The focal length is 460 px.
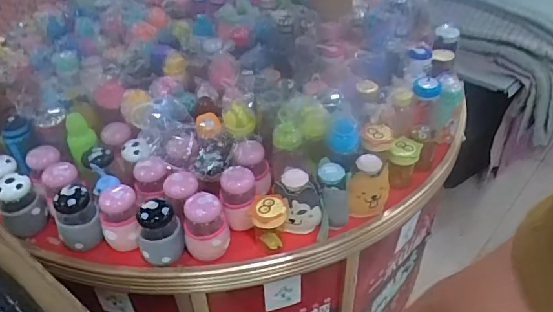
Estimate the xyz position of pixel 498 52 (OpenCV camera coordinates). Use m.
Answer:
(0.774, -0.362, 1.600)

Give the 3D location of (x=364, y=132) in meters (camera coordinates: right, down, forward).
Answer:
(0.195, -0.052, 1.017)

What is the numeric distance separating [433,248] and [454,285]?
1545mm

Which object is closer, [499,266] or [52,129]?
[499,266]

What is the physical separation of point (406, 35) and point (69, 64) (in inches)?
39.97

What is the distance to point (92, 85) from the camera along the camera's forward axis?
4.017ft

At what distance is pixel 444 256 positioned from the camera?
6.173ft

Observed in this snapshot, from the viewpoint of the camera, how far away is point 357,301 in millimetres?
1237

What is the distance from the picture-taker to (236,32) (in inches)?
51.57

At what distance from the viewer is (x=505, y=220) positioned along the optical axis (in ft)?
6.351

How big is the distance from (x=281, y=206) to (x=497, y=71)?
1105mm

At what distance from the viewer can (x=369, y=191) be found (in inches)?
38.92

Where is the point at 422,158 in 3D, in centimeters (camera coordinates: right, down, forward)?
(34.0, 0.7, 106.6)

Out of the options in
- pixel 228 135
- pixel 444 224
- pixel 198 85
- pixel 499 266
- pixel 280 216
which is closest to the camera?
pixel 499 266

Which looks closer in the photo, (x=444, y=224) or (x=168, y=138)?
(x=168, y=138)

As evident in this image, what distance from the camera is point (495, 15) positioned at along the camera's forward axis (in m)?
1.588

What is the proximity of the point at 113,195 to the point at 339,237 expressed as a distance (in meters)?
0.476

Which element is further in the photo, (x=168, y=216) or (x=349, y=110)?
(x=349, y=110)

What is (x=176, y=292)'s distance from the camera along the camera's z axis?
95.5 centimetres

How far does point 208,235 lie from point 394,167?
1.454 feet

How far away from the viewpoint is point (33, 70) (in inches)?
53.91

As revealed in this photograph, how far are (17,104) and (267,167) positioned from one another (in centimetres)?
60.6

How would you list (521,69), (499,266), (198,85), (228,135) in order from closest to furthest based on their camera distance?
1. (499,266)
2. (228,135)
3. (198,85)
4. (521,69)
